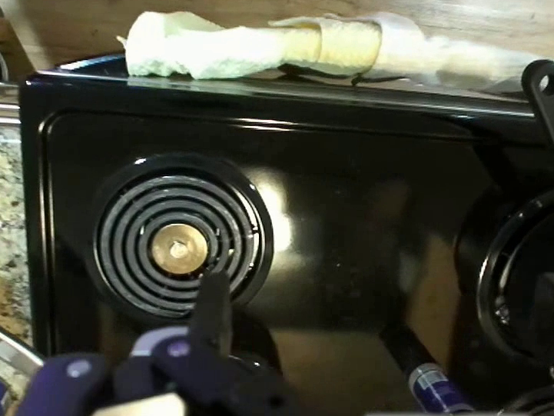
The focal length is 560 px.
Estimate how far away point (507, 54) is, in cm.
62.1
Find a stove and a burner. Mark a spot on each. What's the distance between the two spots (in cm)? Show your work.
Stove: at (309, 185), depth ≈ 56.7 cm
Burner: at (182, 224), depth ≈ 54.4 cm
Difference across the image ≈ 13.0 cm
Depth difference = 56.7 - 54.4 = 2.3 cm
Total distance = √(difference across the image² + depth difference²) = √(13.0² + 2.3²) = 13.2 cm
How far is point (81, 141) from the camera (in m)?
0.510
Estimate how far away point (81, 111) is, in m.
0.499
